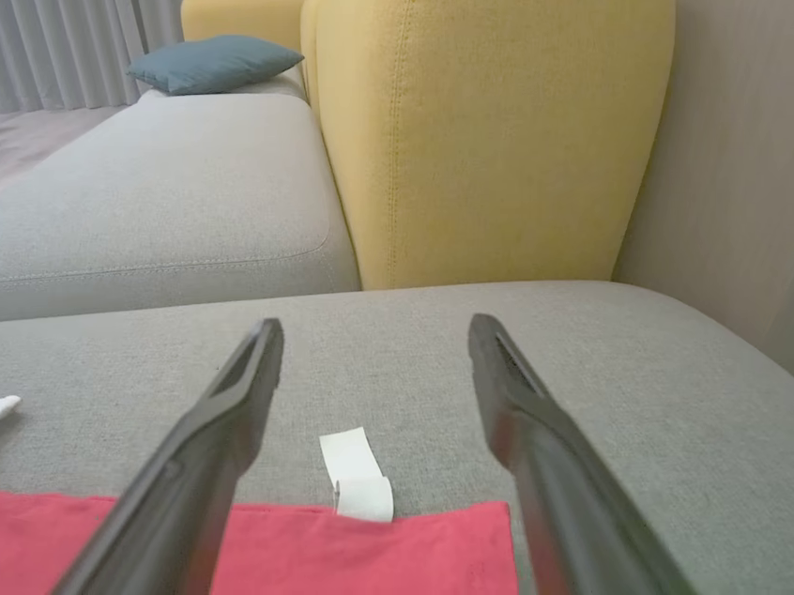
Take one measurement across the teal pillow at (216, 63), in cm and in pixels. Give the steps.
True span ≈ 52.2 cm
Edge pixels: (137, 79), (291, 50)
Span in the image = √((291 - 137)² + (79 - 50)²) = 157 px
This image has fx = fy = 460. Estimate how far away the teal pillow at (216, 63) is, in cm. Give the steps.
Depth = focal length × true span / span in the image = 460 × 52.2 / 157 = 152.9 cm
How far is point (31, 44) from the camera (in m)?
3.007
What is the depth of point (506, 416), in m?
0.083
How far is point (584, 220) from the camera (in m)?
0.506
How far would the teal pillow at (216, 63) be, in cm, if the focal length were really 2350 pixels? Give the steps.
Depth = focal length × true span / span in the image = 2350 × 52.2 / 157 = 781.3 cm
